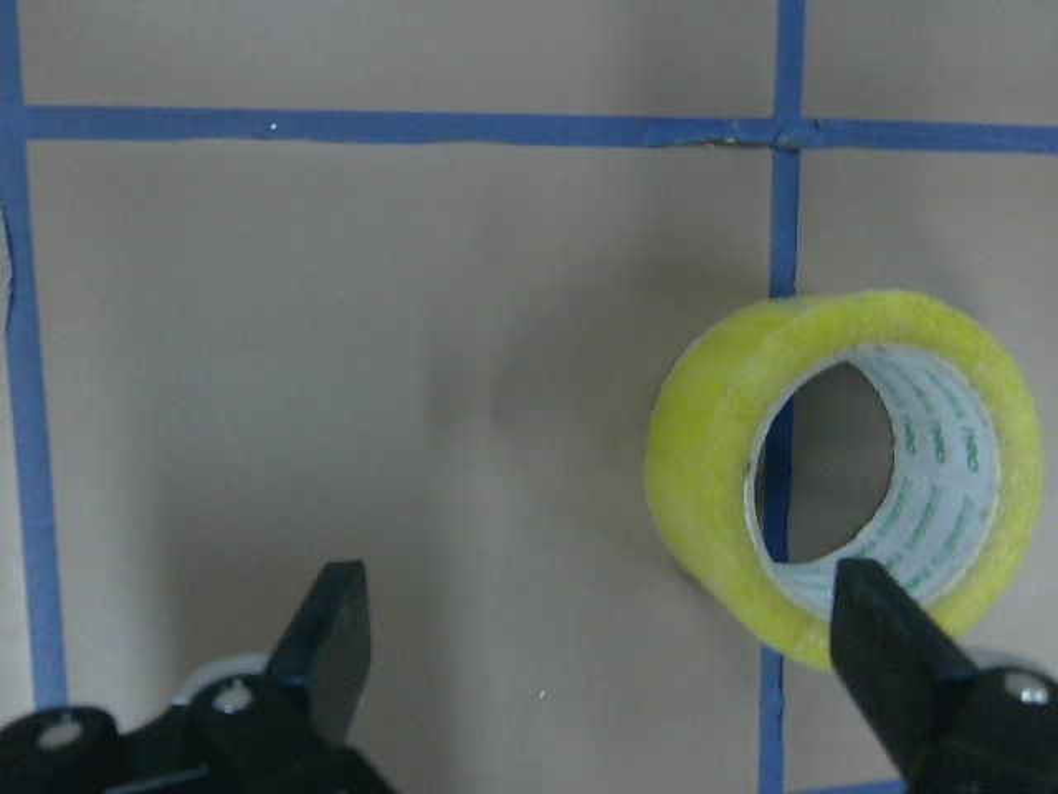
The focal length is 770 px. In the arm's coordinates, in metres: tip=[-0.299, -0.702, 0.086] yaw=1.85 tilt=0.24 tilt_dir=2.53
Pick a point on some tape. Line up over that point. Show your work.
Tape: pixel (949, 530)
Where the gripper would land: (531, 500)
Gap right in the picture ≈ 0.123 m
Gap up in the picture ≈ -0.008 m
Picture right, in the arm's axes = (cos(yaw), sin(yaw)) = (cos(1.85), sin(1.85)) = (-0.276, 0.961)
Picture up, in the arm's axes = (-sin(yaw), cos(yaw)) = (-0.961, -0.276)
Move = gap right · picture right + gap up · picture up = 0.123 · (-0.276, 0.961) + (-0.008) · (-0.961, -0.276) = (-0.026, 0.120) m
New position = tip + move = (-0.299, -0.702) + (-0.026, 0.120) = (-0.325, -0.582) m
Length of the move = √((-0.026)² + 0.120²) = 0.123 m
Lined up before moving (within 0.02 m)? 0.123 ≥ 0.02, so no
